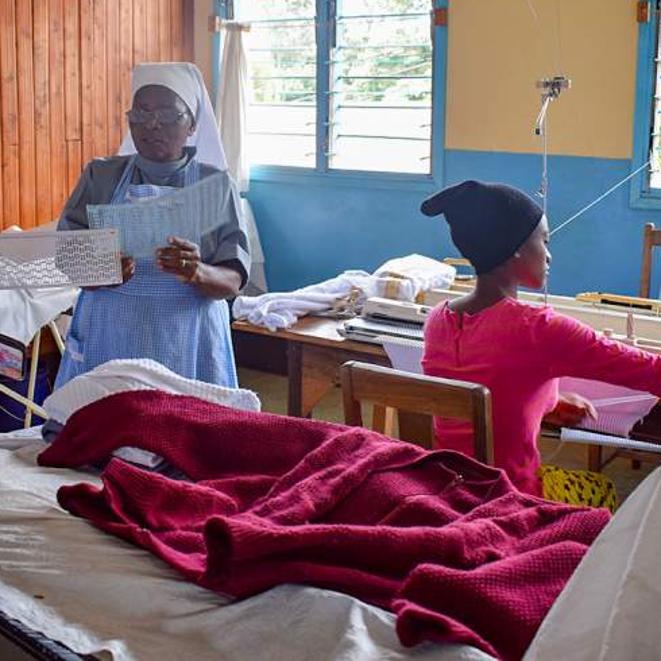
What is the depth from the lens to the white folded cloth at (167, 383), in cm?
196.7
